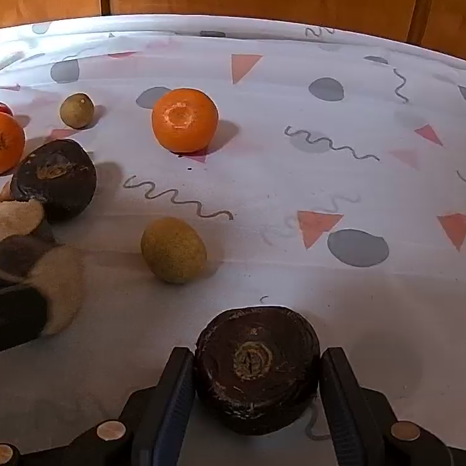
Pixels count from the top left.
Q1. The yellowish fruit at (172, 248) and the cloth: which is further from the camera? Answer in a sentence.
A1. It would be the cloth.

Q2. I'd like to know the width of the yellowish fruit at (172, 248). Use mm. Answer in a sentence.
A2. It measures about 25 mm.

